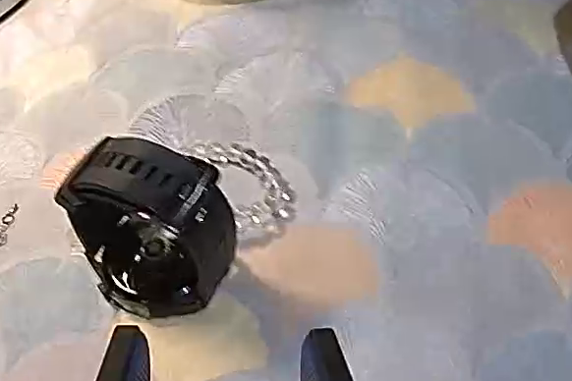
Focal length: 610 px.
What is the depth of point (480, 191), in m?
0.226
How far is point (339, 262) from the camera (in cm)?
21.9
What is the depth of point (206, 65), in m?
0.308
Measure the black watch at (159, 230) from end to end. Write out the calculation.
True span ≈ 6.9 cm
Endpoints: (113, 137), (199, 311)
Span in the image = sqrt((199 - 113)^2 + (311 - 137)^2) = 194 px
